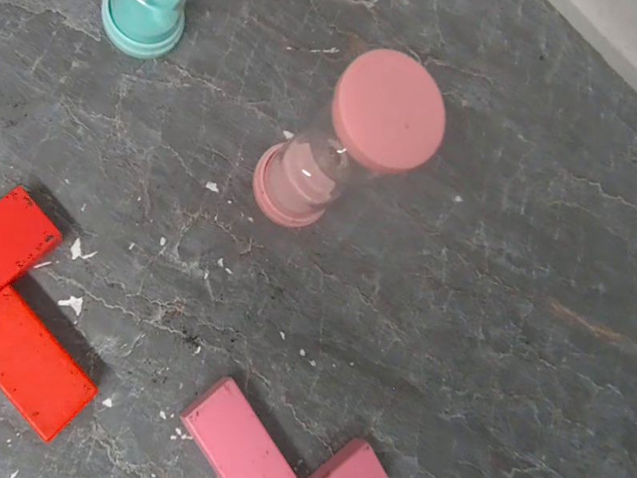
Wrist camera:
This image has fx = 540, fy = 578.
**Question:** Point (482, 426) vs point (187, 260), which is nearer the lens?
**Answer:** Point (187, 260)

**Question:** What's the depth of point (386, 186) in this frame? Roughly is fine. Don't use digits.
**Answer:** Thirty-two centimetres

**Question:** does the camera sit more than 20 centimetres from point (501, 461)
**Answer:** Yes

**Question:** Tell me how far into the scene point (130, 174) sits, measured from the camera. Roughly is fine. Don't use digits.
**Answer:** Twenty-six centimetres

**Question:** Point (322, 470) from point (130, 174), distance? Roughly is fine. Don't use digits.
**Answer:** Seventeen centimetres

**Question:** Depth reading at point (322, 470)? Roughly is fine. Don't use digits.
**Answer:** Twenty-seven centimetres

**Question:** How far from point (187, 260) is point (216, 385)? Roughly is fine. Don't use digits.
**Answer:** Six centimetres

